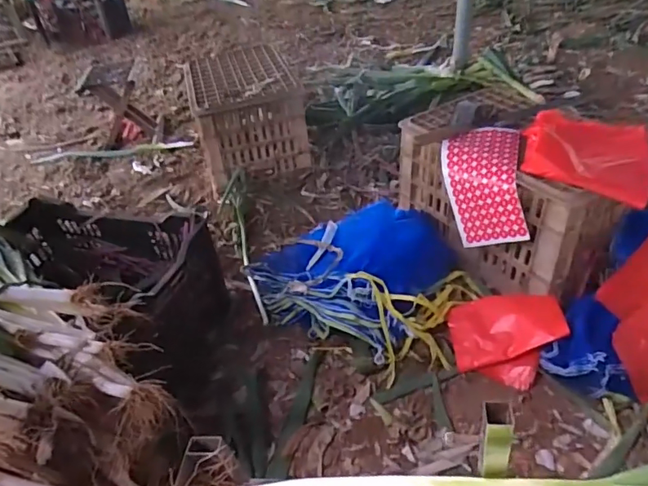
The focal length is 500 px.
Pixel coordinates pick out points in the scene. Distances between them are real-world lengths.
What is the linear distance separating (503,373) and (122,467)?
2.266 feet

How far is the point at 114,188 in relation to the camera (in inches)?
66.29

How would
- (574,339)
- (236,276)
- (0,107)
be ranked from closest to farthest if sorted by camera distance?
(574,339), (236,276), (0,107)

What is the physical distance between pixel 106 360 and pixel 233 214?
74.1 cm

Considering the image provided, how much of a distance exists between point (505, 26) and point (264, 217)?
187.6 centimetres

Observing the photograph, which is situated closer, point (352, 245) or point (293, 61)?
point (352, 245)

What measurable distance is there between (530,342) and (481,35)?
6.799 feet

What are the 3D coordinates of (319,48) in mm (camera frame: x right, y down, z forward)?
(-23, -997, 2572)

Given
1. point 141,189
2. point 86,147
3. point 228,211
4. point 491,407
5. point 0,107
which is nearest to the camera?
point 491,407

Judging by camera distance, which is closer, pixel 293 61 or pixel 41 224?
pixel 41 224

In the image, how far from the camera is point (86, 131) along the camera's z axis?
205.0 cm

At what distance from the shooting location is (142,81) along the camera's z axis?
2.39 m

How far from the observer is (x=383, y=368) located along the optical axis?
1.03m

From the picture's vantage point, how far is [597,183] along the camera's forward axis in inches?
36.73

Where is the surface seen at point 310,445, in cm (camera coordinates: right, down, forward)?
(-2.5, 37.4, 92.5)

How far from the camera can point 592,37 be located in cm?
231.5

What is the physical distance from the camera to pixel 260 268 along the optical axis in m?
1.23

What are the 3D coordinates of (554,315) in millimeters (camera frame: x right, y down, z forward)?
(445, 141, 968)

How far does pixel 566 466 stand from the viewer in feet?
2.75

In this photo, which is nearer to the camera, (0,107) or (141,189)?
(141,189)

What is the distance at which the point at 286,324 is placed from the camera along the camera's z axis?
3.809 ft

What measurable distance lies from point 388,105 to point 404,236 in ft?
2.37

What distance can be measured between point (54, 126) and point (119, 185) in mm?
696
